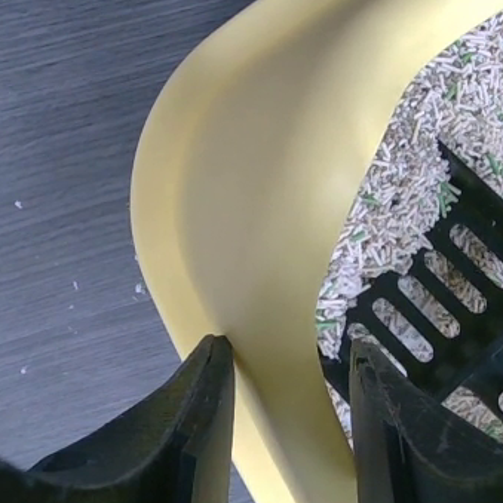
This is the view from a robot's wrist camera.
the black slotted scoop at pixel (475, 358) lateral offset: 0.070m to the right
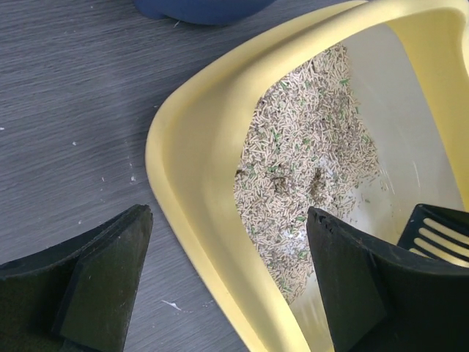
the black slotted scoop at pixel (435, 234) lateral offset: 0.185m to the right
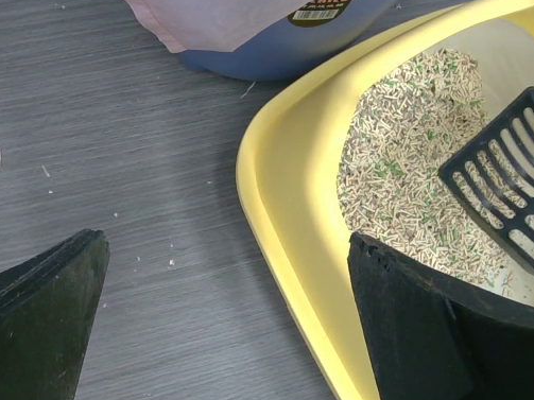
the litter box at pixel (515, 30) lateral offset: 0.216m to the right
